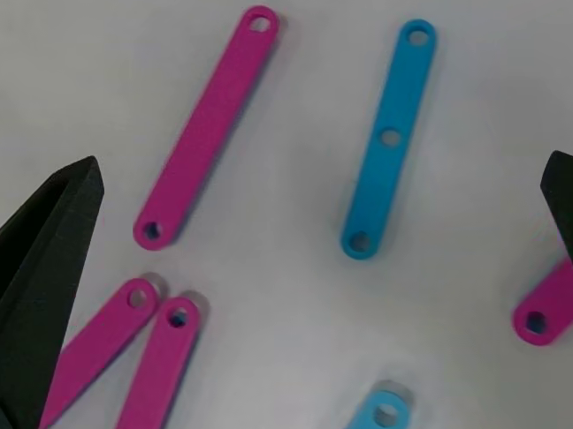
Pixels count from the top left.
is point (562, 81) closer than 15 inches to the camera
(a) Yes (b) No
a
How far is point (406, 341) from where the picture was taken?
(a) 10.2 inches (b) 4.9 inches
a
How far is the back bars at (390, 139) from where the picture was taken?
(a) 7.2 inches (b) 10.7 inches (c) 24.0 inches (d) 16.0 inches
b
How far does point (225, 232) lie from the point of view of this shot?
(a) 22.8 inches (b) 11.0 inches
b
